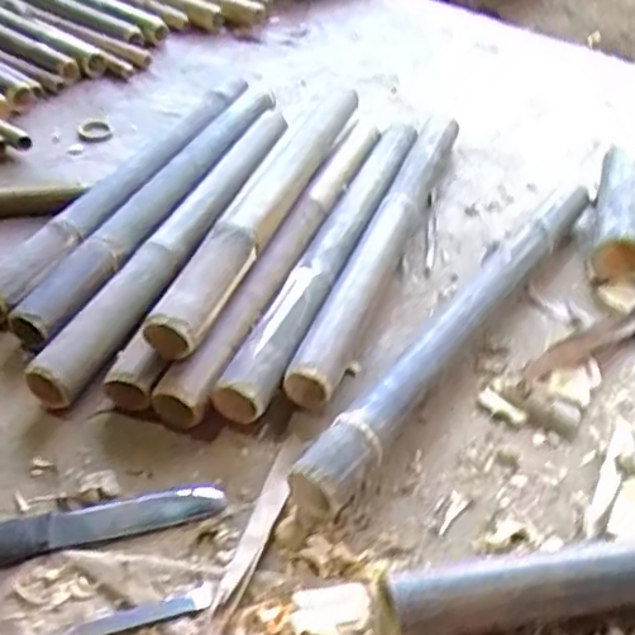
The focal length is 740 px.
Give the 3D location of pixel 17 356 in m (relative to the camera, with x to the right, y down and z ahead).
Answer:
(-0.330, 0.042, 0.812)

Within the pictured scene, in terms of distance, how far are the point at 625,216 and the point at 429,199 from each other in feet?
0.87

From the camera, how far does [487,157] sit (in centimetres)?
120.3

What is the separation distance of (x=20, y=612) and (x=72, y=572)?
0.162ft

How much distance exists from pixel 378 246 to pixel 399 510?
1.175 feet

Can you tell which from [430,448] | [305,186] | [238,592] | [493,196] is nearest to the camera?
[238,592]

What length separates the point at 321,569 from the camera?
0.65 meters

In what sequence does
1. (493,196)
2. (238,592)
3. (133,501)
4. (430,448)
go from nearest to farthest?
(238,592)
(133,501)
(430,448)
(493,196)

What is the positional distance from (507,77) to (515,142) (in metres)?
0.26

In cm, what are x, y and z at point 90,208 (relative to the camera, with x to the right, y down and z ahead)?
(-29.4, -14.2, 96.2)

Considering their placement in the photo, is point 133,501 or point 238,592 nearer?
point 238,592

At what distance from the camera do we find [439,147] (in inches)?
43.59

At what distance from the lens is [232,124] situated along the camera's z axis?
3.738 ft

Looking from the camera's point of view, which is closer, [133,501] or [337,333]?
[133,501]

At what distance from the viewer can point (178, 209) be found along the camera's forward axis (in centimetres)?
96.0

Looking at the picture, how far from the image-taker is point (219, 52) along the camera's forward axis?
4.553ft

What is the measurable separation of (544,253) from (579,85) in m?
0.62

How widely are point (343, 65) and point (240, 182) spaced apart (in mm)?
512

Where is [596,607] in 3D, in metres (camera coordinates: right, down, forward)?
(0.231, 0.240, 0.613)

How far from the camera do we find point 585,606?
609 millimetres

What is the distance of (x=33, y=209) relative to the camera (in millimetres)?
971

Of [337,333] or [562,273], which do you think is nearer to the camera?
[337,333]

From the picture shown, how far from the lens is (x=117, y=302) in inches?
32.23
